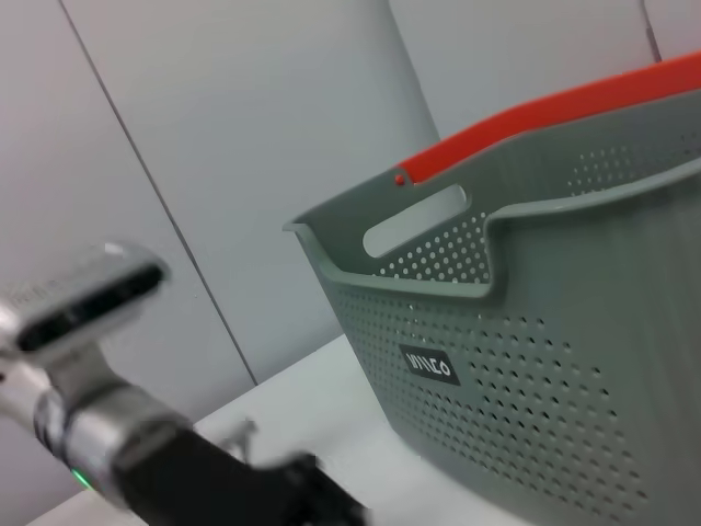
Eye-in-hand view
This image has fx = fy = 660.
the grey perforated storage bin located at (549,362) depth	11.4 inches
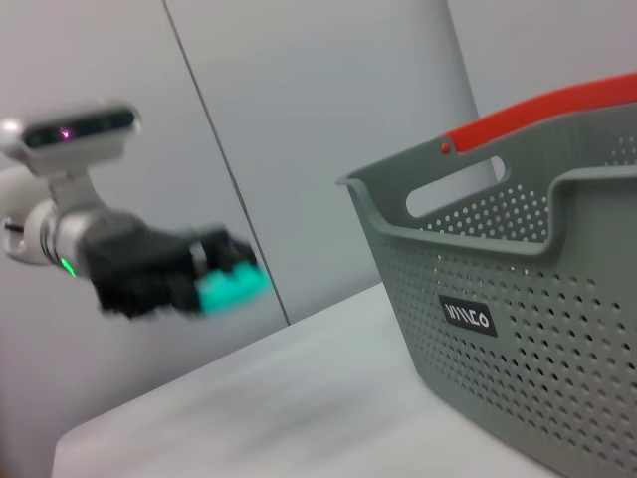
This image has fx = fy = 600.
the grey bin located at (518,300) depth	12.9 inches
